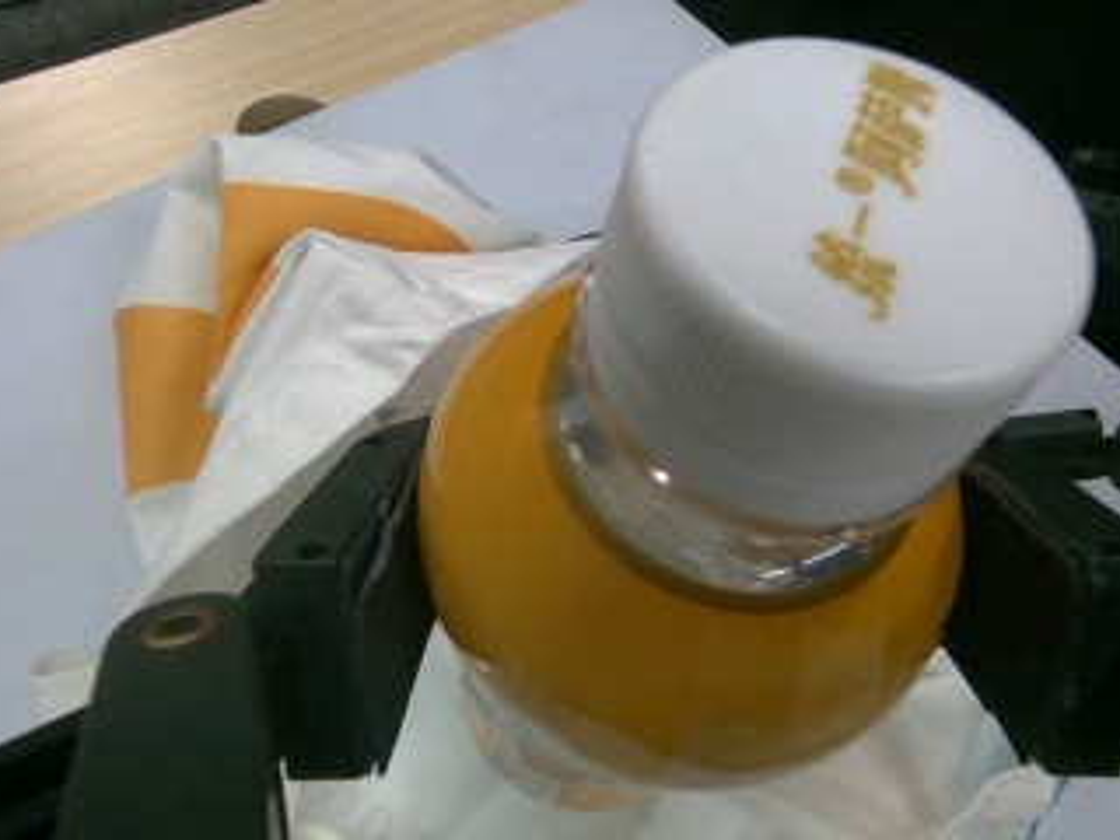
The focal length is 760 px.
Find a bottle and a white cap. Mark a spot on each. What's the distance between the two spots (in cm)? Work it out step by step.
Bottle: pixel (712, 421), depth ≈ 5.1 cm
White cap: pixel (841, 288), depth ≈ 4.6 cm
Difference across the image ≈ 1.1 cm
Depth difference = 5.1 − 4.6 = 0.5 cm
Total distance = √(difference across the image² + depth difference²) = √(1.1² + 0.5²) = 1.2 cm
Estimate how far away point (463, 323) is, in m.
0.20
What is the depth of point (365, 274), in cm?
20.2
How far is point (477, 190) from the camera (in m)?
0.35
